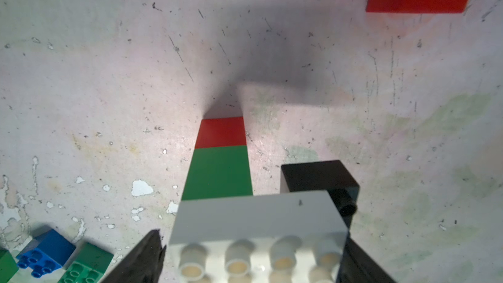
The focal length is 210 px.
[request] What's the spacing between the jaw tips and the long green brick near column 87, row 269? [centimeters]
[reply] 21.6 cm
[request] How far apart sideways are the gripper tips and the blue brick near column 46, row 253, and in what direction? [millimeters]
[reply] 190 mm left
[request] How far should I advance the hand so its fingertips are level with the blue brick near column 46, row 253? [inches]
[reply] 2.4 in
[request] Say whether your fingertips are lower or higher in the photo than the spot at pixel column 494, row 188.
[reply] lower
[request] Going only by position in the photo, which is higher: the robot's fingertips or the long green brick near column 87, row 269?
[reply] the robot's fingertips
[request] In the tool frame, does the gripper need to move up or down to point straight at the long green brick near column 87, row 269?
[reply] down
